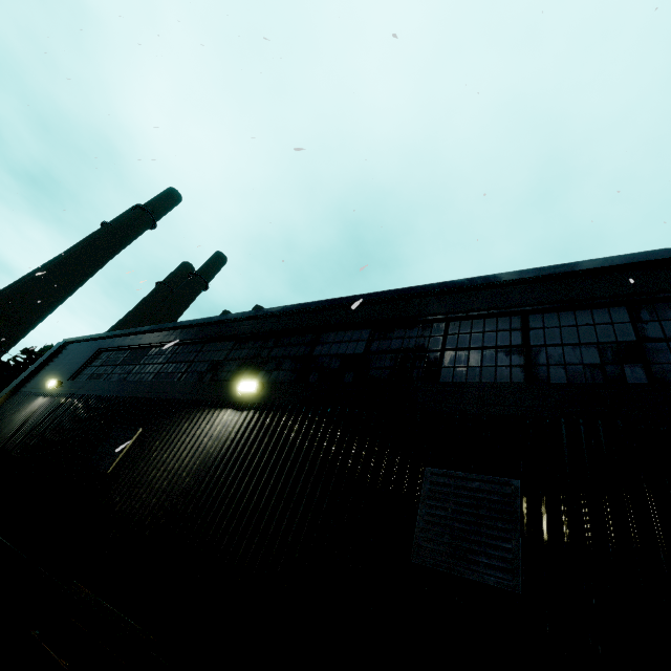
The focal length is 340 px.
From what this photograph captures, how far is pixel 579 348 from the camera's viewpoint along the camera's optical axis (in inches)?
177

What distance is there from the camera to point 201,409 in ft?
22.8

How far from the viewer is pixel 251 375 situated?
24.0 ft

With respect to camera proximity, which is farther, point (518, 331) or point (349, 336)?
point (349, 336)

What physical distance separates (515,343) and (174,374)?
796cm

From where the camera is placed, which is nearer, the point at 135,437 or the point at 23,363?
the point at 135,437

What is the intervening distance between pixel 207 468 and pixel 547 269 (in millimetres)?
6479

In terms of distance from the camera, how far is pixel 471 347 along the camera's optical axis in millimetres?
5289

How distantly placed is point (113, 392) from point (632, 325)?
11316 millimetres

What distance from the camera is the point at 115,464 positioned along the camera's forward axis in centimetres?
687

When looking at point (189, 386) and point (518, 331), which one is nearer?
point (518, 331)

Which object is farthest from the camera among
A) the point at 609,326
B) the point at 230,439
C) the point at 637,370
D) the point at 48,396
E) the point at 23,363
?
the point at 23,363

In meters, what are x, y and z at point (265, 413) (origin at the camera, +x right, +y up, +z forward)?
(-1.25, -1.40, 6.03)

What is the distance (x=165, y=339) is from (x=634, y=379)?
1095cm

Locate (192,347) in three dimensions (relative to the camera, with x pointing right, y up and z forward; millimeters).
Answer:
(-4066, -343, 9531)

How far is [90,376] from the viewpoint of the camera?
36.9 ft

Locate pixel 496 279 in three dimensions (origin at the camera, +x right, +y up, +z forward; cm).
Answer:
(275, 96, 573)

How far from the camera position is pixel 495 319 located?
549 cm

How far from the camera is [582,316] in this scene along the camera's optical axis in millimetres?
4832

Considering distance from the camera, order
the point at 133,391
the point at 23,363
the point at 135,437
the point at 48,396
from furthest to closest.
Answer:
the point at 23,363 → the point at 48,396 → the point at 133,391 → the point at 135,437

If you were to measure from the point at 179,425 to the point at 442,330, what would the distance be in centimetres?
552

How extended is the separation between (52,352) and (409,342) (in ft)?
51.0

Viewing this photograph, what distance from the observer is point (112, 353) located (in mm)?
11906
